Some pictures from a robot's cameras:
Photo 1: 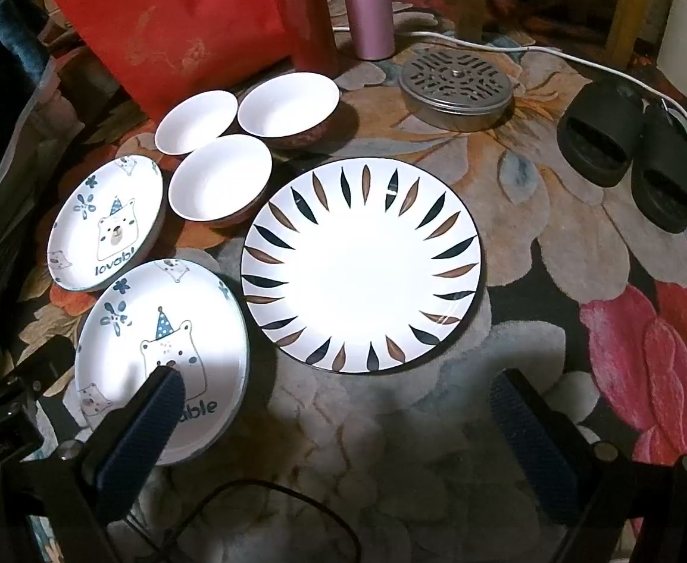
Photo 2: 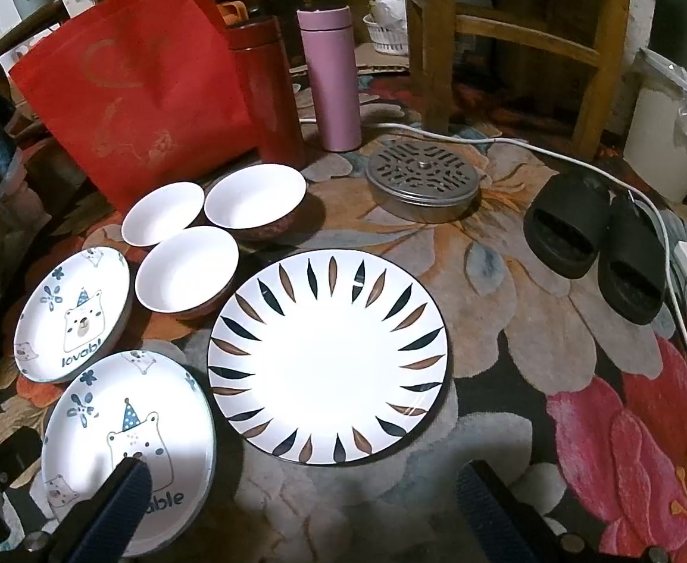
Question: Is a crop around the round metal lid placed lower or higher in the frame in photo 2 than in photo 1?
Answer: lower

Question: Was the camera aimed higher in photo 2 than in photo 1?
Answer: yes

